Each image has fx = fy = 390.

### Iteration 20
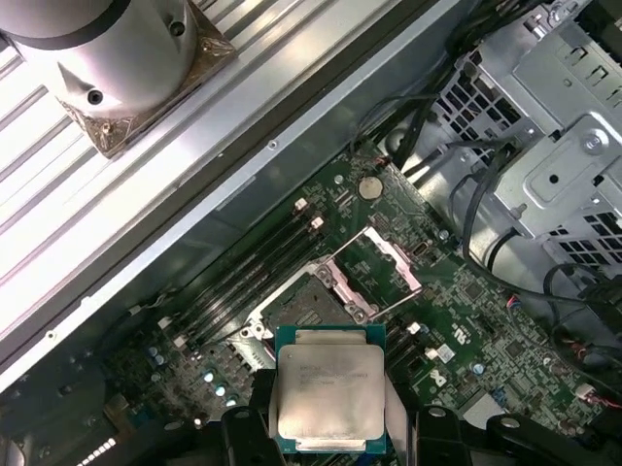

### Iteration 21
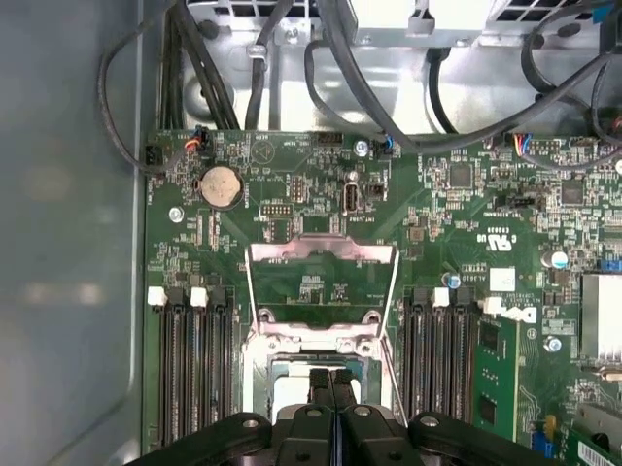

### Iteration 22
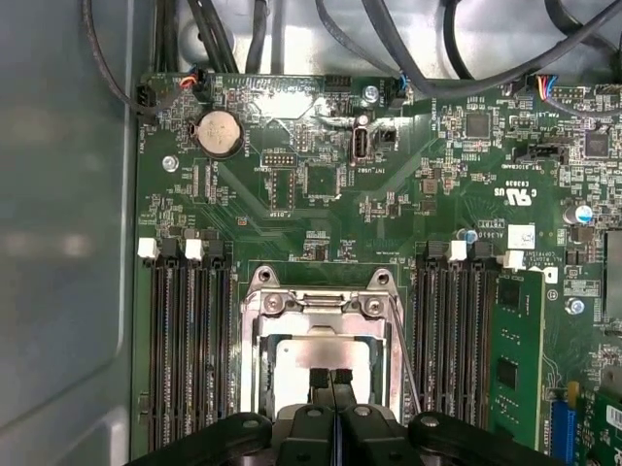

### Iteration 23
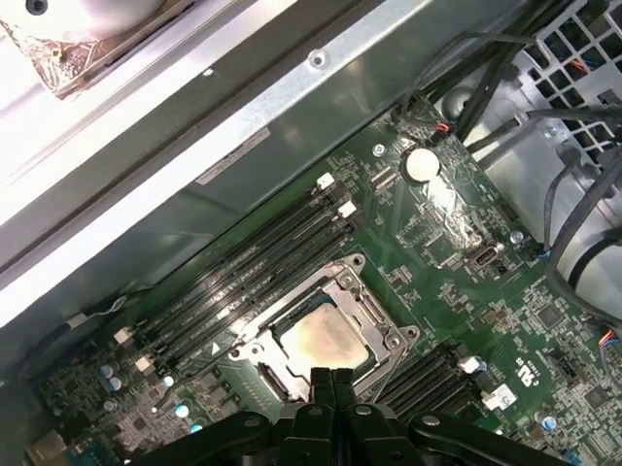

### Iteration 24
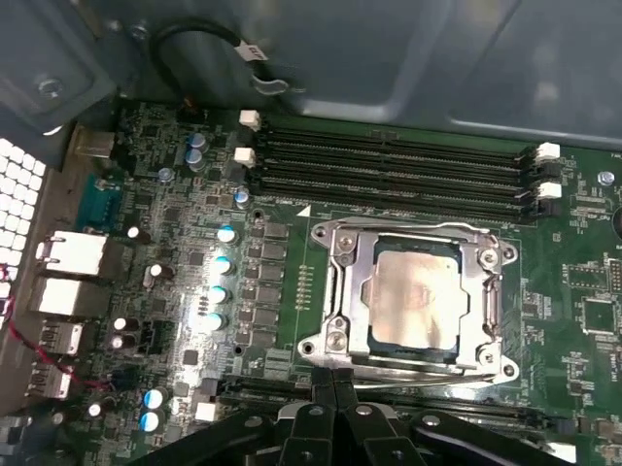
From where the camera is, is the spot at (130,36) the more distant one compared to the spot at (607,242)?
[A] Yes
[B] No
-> [B] No
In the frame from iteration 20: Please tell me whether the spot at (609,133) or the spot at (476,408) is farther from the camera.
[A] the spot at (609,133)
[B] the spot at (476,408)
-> [B] the spot at (476,408)
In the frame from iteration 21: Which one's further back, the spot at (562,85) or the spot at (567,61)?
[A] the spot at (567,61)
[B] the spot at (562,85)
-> [A] the spot at (567,61)
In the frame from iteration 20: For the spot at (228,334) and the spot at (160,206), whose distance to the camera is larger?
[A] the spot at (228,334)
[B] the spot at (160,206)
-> [A] the spot at (228,334)
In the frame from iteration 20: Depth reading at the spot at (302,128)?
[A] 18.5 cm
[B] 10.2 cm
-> [A] 18.5 cm
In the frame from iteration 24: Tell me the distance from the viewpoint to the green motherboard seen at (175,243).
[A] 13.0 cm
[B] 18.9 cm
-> [B] 18.9 cm
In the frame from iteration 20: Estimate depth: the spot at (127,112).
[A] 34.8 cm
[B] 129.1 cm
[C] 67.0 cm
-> [A] 34.8 cm
